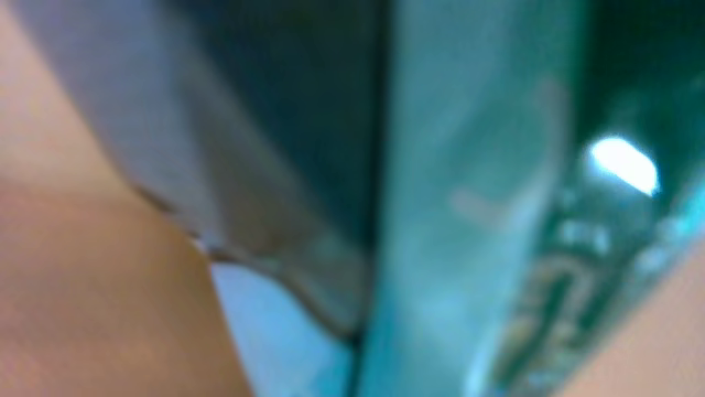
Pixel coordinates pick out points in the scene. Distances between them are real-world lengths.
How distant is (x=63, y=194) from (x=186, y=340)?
0.581 ft

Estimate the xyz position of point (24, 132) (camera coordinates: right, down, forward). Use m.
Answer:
(-0.254, -0.051, 0.277)

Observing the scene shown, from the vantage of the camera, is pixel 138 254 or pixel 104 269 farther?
pixel 138 254

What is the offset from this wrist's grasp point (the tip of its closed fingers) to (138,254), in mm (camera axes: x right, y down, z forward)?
(-210, 21, 259)

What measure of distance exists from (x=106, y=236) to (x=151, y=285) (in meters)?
0.062

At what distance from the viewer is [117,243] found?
341 mm

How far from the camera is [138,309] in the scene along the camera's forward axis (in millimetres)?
326

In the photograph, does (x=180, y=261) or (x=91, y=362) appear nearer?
(x=91, y=362)

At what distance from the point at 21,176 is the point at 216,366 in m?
0.246

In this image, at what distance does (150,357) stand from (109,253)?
4.05 inches

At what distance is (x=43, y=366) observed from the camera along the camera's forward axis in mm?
246

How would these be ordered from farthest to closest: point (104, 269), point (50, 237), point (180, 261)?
point (180, 261), point (104, 269), point (50, 237)

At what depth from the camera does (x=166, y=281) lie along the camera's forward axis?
367 mm

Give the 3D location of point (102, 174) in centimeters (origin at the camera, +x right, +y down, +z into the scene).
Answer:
(-24.4, -2.3, 35.1)

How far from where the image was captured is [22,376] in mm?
236

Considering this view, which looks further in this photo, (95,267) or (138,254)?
(138,254)

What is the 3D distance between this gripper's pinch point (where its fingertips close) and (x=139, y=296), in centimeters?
31.5

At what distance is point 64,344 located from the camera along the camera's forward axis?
10.34 inches

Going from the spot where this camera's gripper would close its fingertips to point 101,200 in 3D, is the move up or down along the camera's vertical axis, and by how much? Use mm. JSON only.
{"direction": "up", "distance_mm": 32}

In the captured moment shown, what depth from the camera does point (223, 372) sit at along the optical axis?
372 mm

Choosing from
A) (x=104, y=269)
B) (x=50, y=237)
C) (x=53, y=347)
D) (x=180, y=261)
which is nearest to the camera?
(x=53, y=347)

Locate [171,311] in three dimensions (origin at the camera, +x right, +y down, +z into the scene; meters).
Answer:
(-0.178, 0.114, 0.355)

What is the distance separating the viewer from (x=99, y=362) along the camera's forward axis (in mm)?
277

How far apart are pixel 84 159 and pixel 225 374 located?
0.253m

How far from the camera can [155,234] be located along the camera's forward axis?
38.6cm

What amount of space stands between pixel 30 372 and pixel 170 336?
0.366 ft
